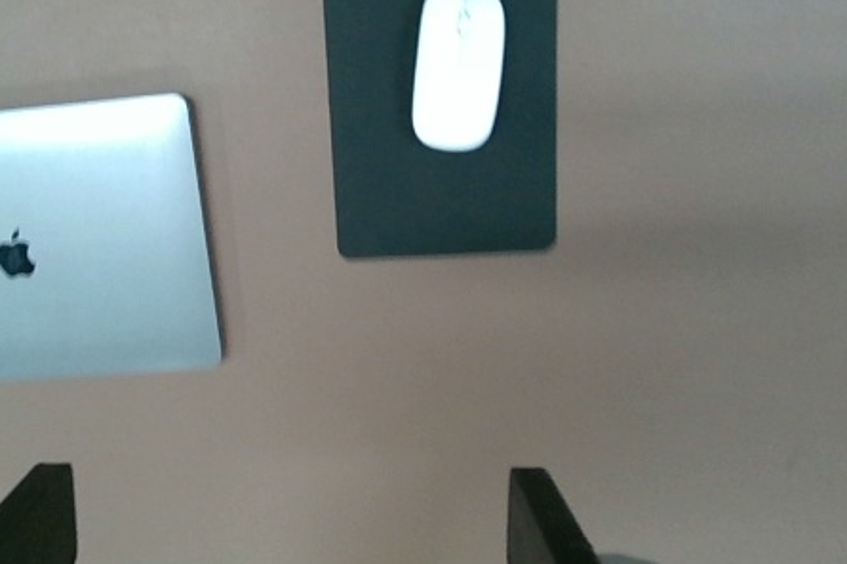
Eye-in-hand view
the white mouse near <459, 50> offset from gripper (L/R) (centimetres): right: 9.2
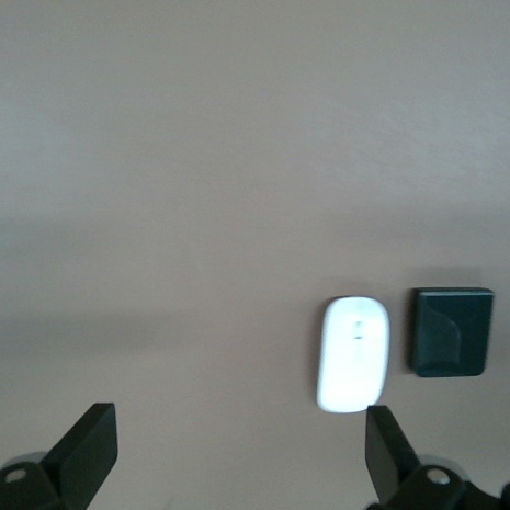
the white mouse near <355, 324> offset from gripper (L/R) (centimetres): right: 8.7
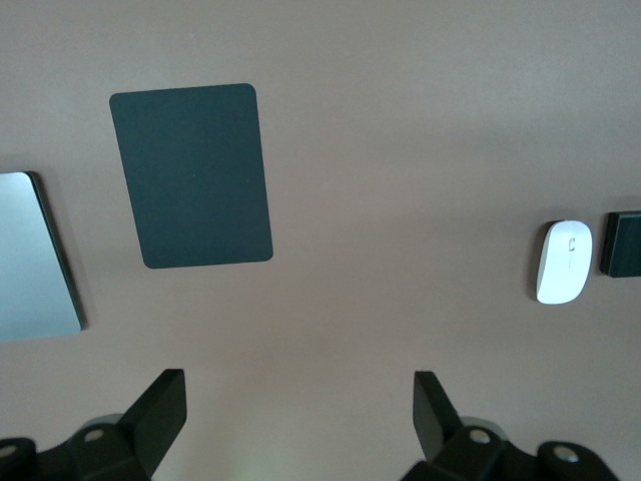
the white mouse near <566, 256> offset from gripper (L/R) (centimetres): right: 31.0
